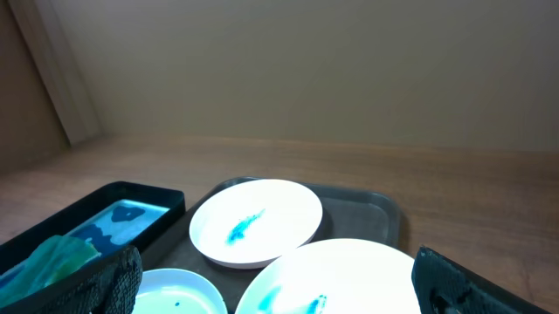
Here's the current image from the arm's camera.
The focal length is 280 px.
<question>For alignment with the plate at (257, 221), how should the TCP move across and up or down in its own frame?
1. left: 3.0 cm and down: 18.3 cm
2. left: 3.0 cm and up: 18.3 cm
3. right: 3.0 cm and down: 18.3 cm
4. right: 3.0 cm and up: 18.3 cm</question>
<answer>1</answer>
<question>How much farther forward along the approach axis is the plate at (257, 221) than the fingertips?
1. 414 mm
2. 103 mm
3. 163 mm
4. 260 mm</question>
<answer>4</answer>
